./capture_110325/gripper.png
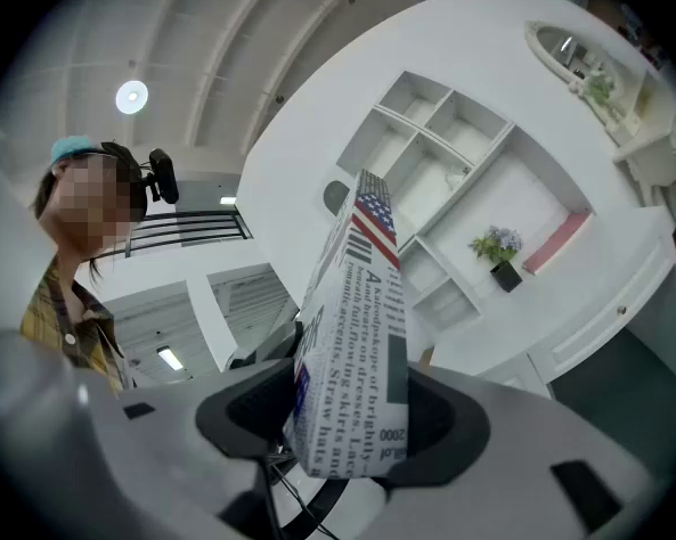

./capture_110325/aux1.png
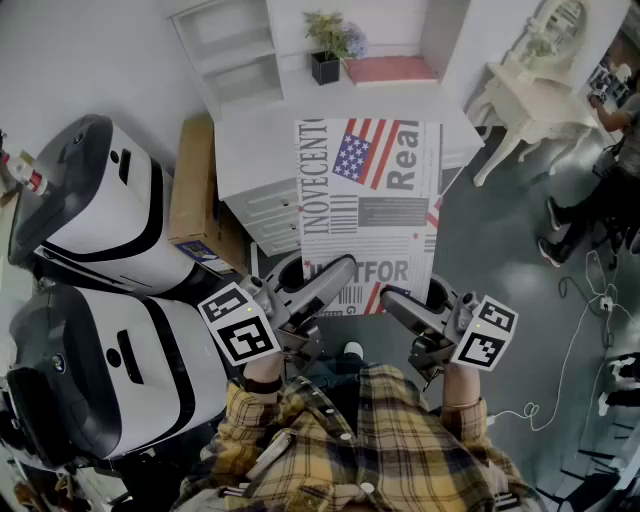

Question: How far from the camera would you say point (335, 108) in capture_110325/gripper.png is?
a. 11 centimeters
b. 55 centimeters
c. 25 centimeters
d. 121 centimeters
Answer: c.

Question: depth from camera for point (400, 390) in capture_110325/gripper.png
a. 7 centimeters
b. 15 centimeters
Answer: a.

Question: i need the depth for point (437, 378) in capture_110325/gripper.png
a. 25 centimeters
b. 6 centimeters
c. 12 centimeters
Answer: b.

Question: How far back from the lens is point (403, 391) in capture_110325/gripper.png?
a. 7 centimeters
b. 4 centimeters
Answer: a.

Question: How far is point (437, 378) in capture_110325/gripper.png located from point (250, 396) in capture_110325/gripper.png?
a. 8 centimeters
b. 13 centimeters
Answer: a.

